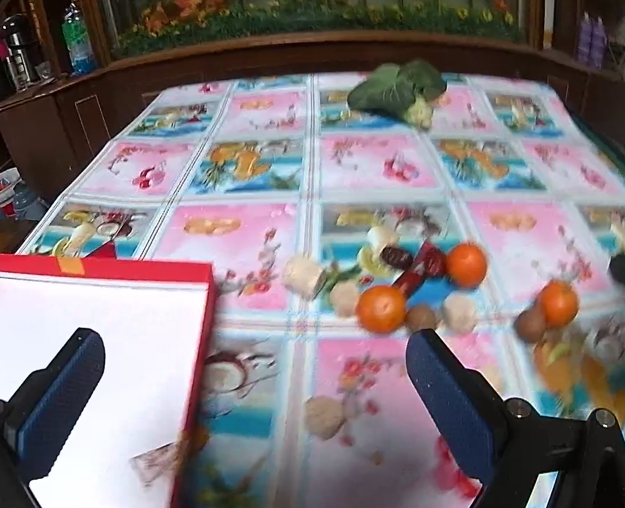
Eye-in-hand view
Q: Need depth of the oranges near (381, 308) from the camera. In cm, please. Round it. Say it as you would aloud.
A: Twenty-two centimetres.
Q: camera to point (80, 379) distance pls
In cm, please. Round it. Say it as you would aloud.
A: Eight centimetres.
Q: Along the viewing direction, how far away is point (516, 257) (cm)? Round it. Say it as you would aloud.
A: Twenty-eight centimetres.
Q: How much extra distance from the camera does point (47, 133) have compared with point (195, 198) (cm)? Round it. Say it as you would aloud.
A: Seventy-nine centimetres.
